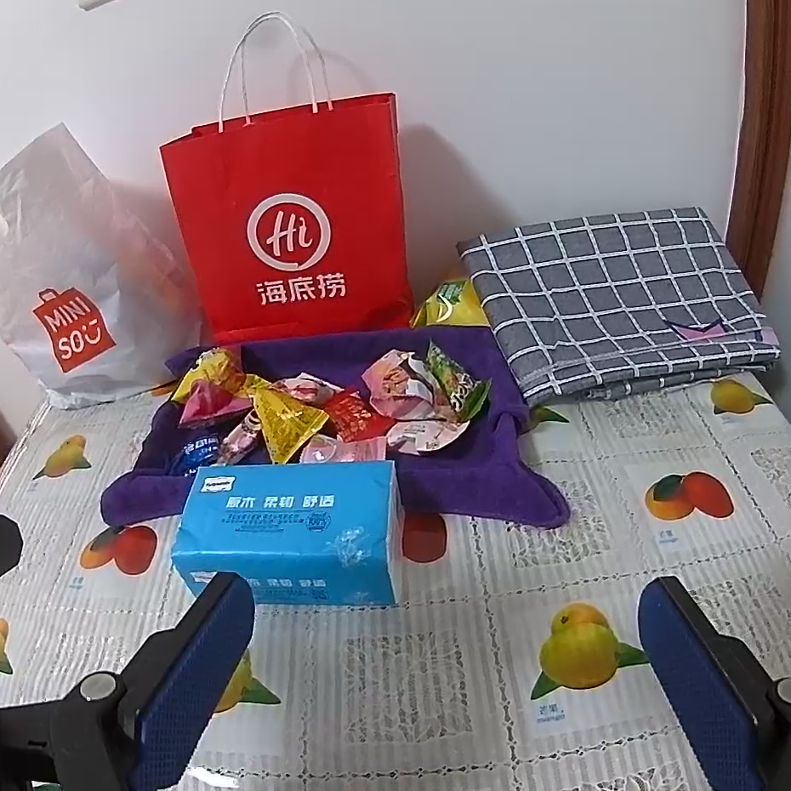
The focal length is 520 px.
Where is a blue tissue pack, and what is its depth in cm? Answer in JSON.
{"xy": [293, 532], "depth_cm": 32.5}
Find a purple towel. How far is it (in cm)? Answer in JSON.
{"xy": [488, 485], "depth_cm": 39.1}
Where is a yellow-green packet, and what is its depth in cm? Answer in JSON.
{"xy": [450, 306], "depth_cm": 55.7}
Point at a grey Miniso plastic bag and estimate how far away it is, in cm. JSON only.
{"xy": [67, 293], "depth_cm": 43.1}
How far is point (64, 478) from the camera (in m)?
0.449
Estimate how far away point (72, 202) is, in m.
0.375
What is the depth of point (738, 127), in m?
0.538
